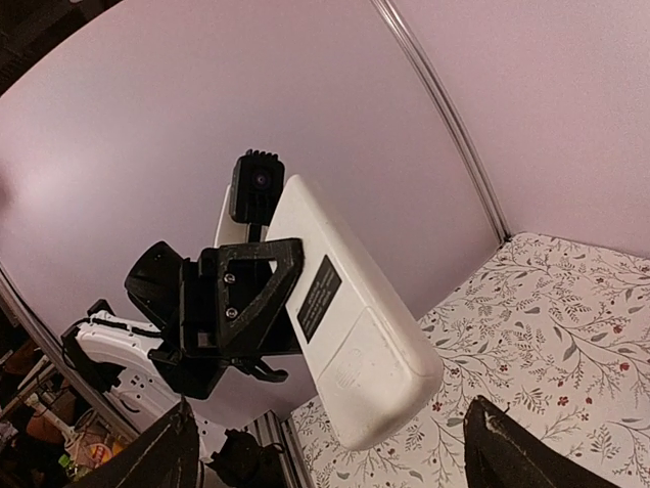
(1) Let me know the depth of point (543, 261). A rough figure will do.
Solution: about 64 centimetres
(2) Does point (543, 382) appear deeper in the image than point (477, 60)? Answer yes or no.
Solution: no
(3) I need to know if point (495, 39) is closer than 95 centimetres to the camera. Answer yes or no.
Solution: yes
